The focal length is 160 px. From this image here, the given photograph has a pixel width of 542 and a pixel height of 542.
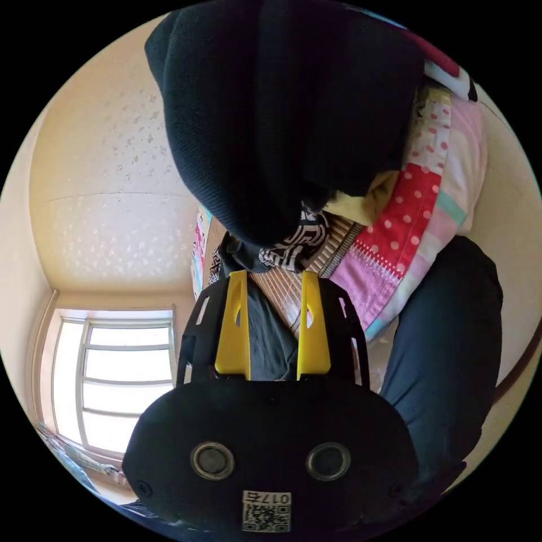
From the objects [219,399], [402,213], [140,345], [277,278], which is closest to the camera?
[219,399]

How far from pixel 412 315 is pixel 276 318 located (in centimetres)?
24.3

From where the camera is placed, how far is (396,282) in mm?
145

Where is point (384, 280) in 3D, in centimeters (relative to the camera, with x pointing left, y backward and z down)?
(-12.8, -15.5, 0.5)

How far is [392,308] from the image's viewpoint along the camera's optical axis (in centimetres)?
15.6

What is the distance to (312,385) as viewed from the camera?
0.047m

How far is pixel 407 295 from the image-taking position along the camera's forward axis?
14.1 centimetres

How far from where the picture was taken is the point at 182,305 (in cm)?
205.4

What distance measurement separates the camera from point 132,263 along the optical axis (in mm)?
1599

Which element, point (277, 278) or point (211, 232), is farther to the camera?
point (211, 232)

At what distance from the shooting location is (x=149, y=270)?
1.783 metres

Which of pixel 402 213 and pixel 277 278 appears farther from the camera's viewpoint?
pixel 277 278

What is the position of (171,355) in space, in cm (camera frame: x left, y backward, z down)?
(127.1, -162.7, 99.4)

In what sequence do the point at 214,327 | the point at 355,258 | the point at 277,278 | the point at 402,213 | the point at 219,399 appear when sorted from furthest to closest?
the point at 277,278
the point at 355,258
the point at 402,213
the point at 214,327
the point at 219,399

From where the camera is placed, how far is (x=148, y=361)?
1.482 metres

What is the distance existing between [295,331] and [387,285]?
0.179 m

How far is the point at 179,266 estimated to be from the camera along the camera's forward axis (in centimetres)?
195.3

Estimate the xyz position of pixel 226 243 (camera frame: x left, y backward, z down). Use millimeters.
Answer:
(168, -556, -120)

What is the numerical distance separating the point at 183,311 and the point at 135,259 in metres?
0.965

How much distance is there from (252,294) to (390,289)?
1.033ft

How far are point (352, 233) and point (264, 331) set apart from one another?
28.0cm

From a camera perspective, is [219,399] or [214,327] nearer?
[219,399]

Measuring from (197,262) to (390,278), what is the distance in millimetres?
1637
